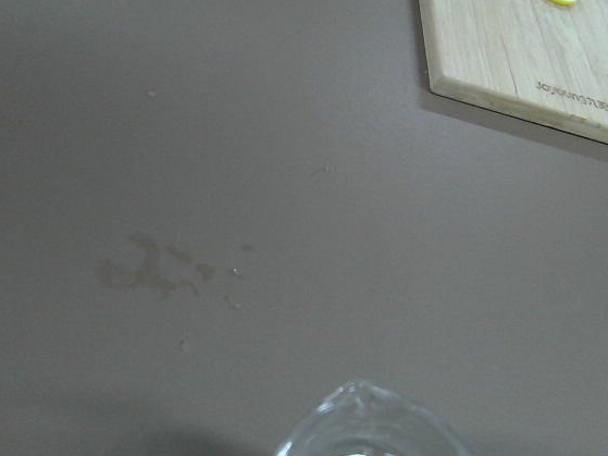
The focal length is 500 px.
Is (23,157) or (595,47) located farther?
(595,47)

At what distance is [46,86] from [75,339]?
142 mm

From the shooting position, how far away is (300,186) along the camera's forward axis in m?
0.286

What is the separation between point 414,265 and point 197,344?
0.418 ft

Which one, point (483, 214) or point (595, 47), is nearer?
point (483, 214)

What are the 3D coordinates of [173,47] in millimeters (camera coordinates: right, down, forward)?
(-80, -111, 314)

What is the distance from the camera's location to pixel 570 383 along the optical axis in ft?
0.882

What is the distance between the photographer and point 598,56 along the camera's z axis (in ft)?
1.439

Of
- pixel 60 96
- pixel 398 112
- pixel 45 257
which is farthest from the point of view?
pixel 398 112

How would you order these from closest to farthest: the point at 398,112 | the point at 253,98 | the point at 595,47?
1. the point at 253,98
2. the point at 398,112
3. the point at 595,47

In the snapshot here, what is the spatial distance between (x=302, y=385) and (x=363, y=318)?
1.90 inches

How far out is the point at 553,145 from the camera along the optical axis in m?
0.378

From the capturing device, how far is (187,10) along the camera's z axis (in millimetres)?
335

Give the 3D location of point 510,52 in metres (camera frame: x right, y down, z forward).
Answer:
(0.165, -0.140, 0.397)

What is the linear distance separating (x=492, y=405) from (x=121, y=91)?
0.258 meters

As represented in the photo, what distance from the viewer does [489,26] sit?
1.341 feet

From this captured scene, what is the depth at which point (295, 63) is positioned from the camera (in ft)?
1.114

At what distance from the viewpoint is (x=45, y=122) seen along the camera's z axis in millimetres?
259

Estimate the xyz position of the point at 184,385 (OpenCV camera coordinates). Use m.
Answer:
(-0.050, 0.066, 0.212)

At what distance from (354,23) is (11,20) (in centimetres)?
22.7

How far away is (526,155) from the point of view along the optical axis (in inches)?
14.24

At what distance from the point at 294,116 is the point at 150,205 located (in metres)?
0.109

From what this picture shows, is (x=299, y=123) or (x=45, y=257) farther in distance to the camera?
(x=299, y=123)
